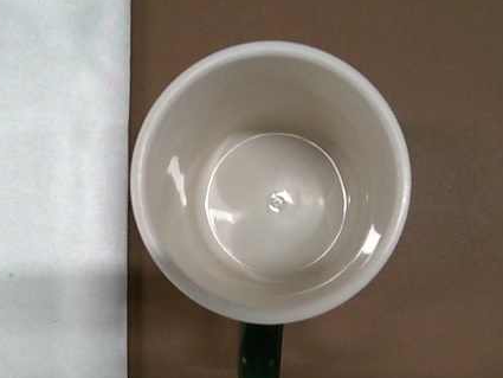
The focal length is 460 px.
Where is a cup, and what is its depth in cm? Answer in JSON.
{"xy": [272, 165], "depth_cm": 23.7}
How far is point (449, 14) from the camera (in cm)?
23.8
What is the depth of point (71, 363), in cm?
24.1
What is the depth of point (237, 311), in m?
0.158
